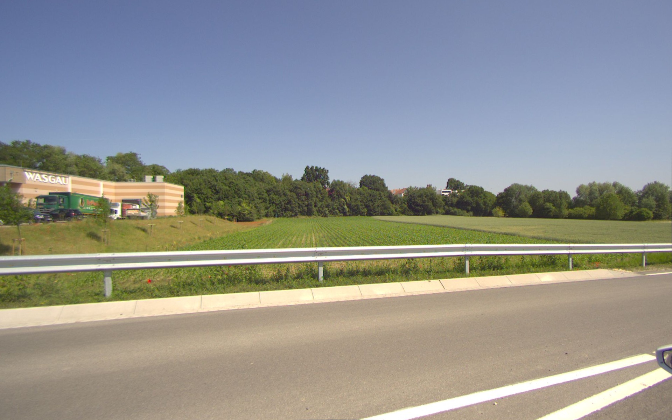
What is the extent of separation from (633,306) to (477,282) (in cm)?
279

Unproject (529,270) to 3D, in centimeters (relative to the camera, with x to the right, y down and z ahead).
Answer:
(515, 149, 929)

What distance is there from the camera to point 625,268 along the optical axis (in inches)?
414

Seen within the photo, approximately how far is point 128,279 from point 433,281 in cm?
2140

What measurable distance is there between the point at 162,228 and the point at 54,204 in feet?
39.3

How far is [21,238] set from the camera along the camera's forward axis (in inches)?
923

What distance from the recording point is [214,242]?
1676 inches

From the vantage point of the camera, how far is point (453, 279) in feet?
25.9

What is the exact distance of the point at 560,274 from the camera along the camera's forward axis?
30.1 ft

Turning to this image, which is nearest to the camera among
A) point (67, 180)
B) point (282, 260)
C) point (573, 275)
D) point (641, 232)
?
point (282, 260)

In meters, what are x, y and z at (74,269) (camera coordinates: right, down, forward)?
(-4.54, 0.94, 5.92)

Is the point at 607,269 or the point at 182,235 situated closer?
the point at 607,269

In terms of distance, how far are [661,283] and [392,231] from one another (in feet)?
158

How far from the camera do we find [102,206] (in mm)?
32992

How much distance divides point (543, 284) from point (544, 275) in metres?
1.44

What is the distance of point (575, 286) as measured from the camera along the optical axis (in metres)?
7.59

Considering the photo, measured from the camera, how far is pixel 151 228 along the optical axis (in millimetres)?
45174

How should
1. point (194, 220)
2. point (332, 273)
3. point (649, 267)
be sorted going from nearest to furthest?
point (332, 273), point (649, 267), point (194, 220)

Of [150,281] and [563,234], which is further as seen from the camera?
[563,234]

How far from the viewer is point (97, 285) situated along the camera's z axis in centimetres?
2042

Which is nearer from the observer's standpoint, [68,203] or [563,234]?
[68,203]

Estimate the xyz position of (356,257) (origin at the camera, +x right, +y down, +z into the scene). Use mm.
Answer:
(396, 986, 7841)

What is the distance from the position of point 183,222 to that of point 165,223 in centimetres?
570
